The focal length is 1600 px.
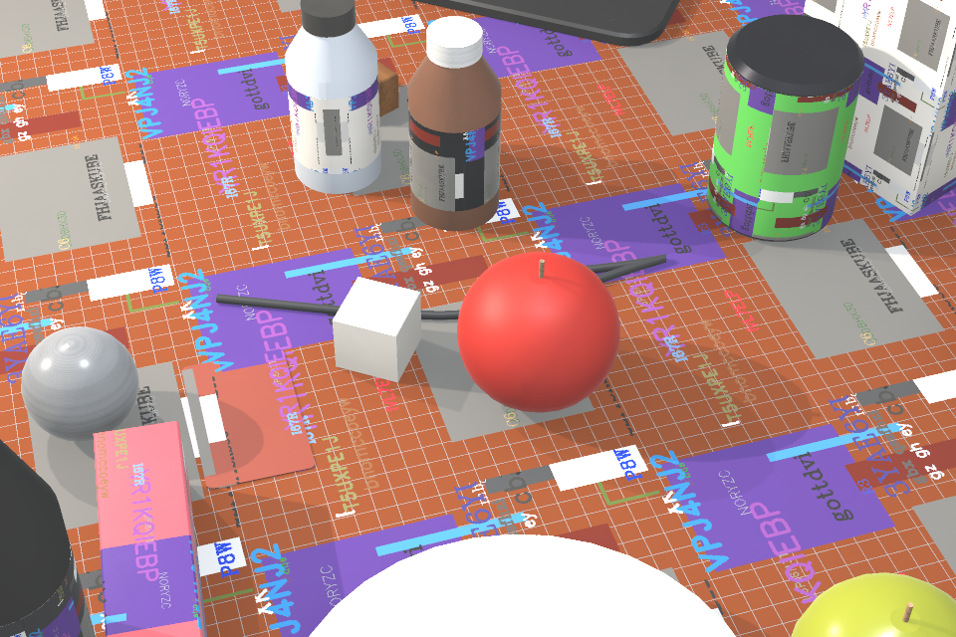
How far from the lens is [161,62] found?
103.9 centimetres

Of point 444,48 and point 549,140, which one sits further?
point 549,140

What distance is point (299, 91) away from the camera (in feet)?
2.956

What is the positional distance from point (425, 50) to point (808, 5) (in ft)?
0.848

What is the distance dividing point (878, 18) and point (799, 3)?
0.709 feet

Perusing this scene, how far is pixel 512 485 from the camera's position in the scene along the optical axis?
2.579ft

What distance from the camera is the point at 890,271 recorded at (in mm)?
900

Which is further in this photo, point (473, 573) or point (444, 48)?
point (444, 48)

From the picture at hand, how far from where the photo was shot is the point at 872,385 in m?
0.836

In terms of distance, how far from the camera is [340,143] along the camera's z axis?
0.919m

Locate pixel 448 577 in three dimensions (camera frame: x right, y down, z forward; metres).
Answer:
(-0.013, 0.117, 0.722)

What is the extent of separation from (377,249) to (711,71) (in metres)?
0.272

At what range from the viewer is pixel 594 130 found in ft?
3.250

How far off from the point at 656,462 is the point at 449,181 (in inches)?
8.13

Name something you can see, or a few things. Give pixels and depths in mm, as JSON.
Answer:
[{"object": "cube", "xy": [377, 328], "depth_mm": 814}, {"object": "ball", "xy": [80, 383], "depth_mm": 766}]

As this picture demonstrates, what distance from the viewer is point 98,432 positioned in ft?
2.564

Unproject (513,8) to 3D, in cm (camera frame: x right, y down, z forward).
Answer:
(2.4, -20.7, 106.9)

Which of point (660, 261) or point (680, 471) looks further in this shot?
point (660, 261)
